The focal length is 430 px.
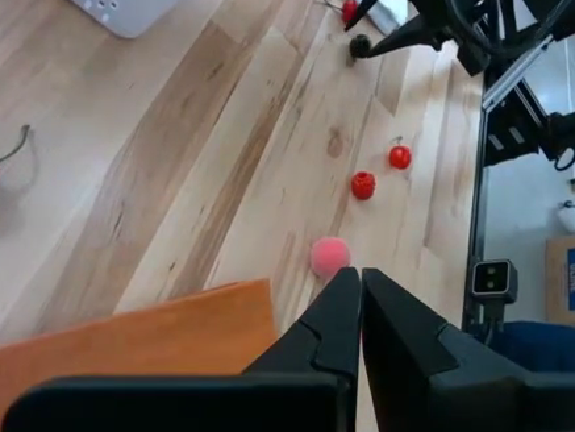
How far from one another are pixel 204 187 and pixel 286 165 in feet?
0.264

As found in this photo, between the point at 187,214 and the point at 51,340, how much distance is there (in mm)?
106

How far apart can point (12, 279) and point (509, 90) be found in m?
0.718

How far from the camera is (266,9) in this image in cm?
38.1

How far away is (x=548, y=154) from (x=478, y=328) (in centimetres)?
53.3

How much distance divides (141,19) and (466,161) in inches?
18.30

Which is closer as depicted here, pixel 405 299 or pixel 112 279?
pixel 405 299

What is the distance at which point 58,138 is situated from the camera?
24.7cm

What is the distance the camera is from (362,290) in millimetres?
90

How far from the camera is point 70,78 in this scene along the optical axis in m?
0.259

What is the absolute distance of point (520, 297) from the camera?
2.699m

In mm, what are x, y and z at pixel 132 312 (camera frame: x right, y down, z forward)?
(-84, 53, 241)

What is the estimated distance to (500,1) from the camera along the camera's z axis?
359 mm

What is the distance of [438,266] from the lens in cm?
47.2

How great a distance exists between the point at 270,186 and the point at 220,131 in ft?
0.185

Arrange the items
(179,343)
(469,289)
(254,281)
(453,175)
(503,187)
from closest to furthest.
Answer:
(179,343)
(254,281)
(469,289)
(453,175)
(503,187)

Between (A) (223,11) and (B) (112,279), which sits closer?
(B) (112,279)

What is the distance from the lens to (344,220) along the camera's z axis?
15.15 inches

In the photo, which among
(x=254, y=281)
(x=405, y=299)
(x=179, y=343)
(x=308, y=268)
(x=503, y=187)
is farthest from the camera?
(x=503, y=187)

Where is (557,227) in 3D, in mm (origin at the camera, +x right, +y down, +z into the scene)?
(2328, 97, 3459)

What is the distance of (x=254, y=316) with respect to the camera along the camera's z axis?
0.288 m

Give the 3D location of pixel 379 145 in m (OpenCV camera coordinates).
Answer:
(0.099, -0.075, 0.448)

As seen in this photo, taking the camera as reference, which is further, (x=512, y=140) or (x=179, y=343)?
(x=512, y=140)
